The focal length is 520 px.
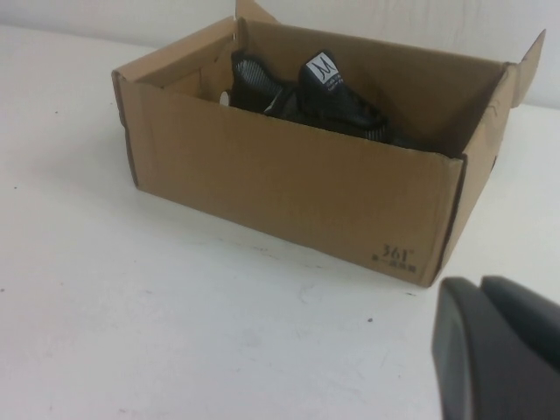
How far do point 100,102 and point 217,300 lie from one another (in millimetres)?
413

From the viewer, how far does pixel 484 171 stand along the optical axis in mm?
506

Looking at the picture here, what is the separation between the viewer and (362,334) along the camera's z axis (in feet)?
1.308

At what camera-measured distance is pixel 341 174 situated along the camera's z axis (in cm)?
41.9

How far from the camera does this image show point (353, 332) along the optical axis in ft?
1.310

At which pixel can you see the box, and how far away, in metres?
[289,184], 0.451 metres

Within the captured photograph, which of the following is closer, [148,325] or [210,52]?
[148,325]

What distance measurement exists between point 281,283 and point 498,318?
13.78 inches

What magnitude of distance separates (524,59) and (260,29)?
0.952 ft

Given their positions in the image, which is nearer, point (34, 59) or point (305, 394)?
point (305, 394)

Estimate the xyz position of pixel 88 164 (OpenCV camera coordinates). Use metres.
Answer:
(-0.203, -0.056, 0.586)

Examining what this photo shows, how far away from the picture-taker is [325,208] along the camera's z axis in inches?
17.57

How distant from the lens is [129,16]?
92.5 cm

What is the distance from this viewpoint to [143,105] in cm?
48.7

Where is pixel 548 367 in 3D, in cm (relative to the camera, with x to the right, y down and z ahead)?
(4.1, 2.3, 8.0)

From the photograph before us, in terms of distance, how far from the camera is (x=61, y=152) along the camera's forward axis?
0.606 metres

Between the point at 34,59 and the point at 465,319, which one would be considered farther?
the point at 34,59

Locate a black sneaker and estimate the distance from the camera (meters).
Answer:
(325, 92), 0.533 meters

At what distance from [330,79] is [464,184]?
0.212 m
